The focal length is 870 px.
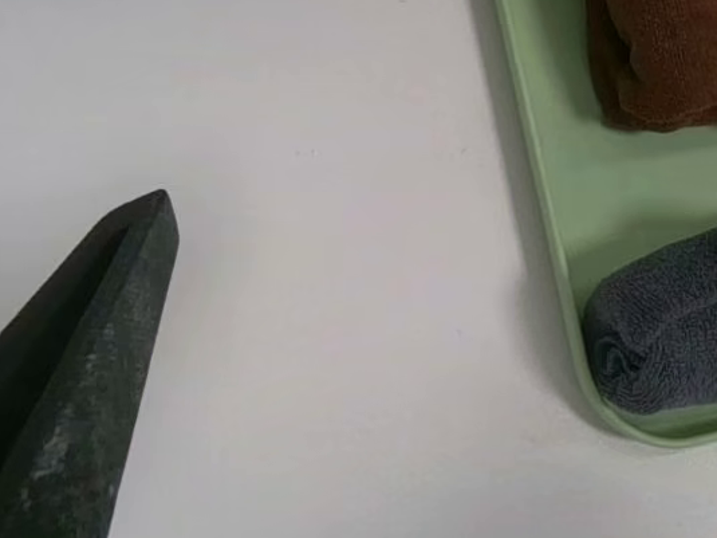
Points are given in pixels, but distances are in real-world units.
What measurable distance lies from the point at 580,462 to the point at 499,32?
0.529 feet

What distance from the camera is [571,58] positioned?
32.4cm

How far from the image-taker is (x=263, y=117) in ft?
1.01

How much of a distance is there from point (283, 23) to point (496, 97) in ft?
0.27

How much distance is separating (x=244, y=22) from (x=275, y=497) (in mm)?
166

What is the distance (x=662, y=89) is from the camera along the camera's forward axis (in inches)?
11.20

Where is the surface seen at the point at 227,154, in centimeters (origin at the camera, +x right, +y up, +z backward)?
(-4.5, 4.0, -30.4)

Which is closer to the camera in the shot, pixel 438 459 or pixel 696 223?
pixel 438 459

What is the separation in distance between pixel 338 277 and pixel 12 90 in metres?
0.13

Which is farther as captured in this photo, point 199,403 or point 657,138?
point 657,138

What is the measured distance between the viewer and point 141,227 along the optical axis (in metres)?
0.11

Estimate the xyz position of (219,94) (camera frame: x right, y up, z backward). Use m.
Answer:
(-0.048, 0.062, -0.308)

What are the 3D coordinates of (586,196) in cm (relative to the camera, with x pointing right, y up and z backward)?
(8.5, 2.7, -31.5)

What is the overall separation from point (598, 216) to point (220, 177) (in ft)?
0.45

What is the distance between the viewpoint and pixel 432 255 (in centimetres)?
30.6

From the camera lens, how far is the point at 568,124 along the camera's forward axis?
1.047 ft

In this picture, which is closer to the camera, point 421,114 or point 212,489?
point 212,489

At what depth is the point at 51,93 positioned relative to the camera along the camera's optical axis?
0.30 metres

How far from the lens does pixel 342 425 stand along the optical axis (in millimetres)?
293

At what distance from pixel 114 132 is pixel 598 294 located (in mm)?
173

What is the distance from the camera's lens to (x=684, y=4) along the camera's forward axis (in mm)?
275
